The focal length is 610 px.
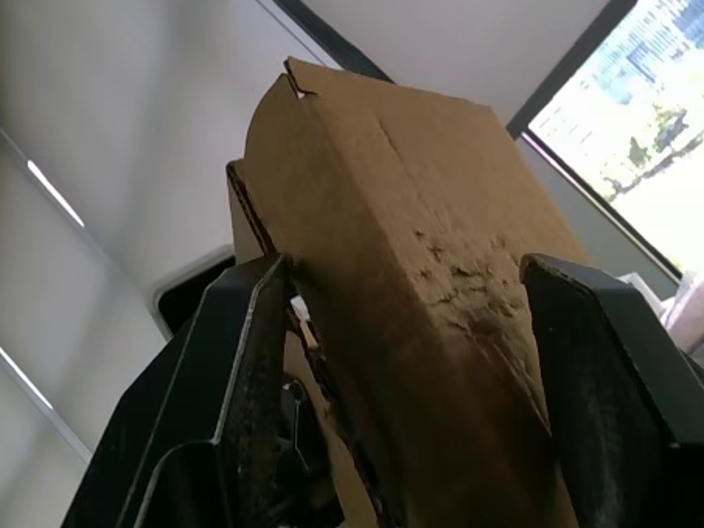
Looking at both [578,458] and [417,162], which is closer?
[578,458]

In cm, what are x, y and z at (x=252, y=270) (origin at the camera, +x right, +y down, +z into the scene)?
(-1.4, 0.1, 9.2)

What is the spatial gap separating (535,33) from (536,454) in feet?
2.662

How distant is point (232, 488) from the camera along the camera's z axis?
0.220 feet

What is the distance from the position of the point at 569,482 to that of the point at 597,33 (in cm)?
78.3

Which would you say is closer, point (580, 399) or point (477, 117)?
point (580, 399)

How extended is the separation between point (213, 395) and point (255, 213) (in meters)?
0.053

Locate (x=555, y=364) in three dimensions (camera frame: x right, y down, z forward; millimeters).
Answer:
(28, 14, 83)

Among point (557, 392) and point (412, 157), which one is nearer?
point (557, 392)

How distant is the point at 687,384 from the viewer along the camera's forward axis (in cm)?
6.5

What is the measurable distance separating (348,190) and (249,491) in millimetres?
45

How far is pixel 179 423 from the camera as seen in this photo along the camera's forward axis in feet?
0.212

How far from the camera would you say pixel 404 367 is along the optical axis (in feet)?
0.285

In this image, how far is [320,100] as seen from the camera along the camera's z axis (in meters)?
0.103

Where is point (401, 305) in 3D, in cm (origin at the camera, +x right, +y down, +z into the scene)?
(0.7, 0.6, 8.7)

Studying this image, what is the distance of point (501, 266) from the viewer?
0.360 ft

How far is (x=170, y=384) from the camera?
0.227 ft

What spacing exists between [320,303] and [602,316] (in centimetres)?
4.5

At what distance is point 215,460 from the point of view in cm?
6.4

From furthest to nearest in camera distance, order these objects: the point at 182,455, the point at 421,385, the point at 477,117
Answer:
the point at 477,117, the point at 421,385, the point at 182,455

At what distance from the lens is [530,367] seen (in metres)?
0.094

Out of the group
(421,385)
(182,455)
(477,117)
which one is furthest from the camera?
(477,117)
